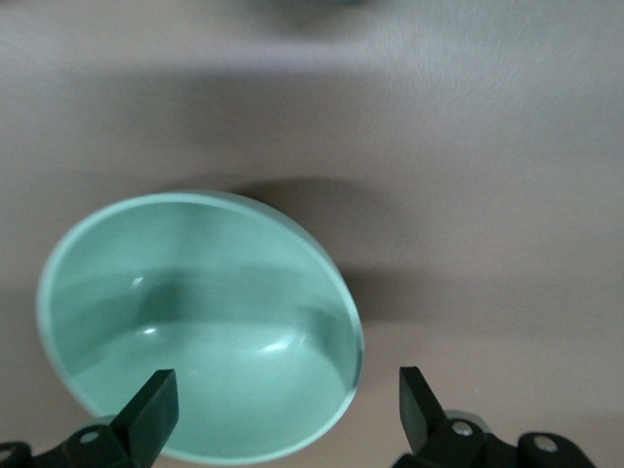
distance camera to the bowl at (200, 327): 21 cm
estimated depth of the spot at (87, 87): 18 cm
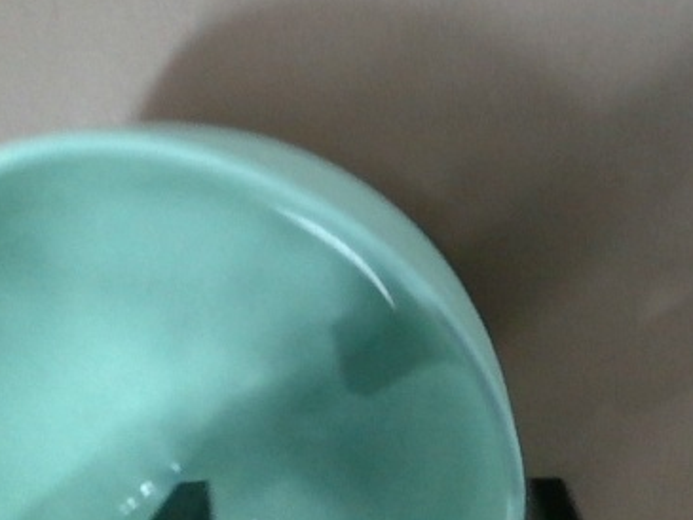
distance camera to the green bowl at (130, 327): 18 cm
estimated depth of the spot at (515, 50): 15 cm
